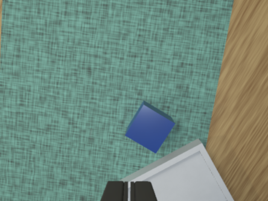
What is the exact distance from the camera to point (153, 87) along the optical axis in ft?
0.884

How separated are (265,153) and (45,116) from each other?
0.255 meters

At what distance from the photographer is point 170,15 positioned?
0.259 m

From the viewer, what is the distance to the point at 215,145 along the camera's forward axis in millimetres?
275

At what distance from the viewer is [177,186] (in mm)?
279

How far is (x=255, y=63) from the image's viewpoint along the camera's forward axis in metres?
0.263

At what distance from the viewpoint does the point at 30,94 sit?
27.6 cm

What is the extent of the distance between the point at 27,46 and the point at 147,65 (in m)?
0.134

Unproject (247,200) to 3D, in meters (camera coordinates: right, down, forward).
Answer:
(0.135, 0.119, 0.282)

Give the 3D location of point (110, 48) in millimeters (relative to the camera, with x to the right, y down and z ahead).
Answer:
(-25, -56, 266)

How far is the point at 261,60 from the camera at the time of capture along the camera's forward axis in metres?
0.262

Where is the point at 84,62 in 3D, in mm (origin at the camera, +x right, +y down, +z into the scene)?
(-55, -42, 269)

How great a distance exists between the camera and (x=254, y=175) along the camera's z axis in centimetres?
27.8

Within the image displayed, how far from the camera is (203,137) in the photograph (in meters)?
0.274
